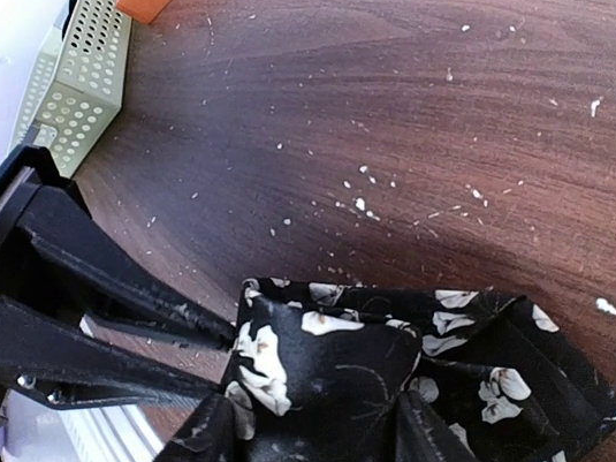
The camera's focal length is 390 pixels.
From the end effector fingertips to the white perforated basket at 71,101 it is fourteen inches.
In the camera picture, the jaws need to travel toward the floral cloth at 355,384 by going up.
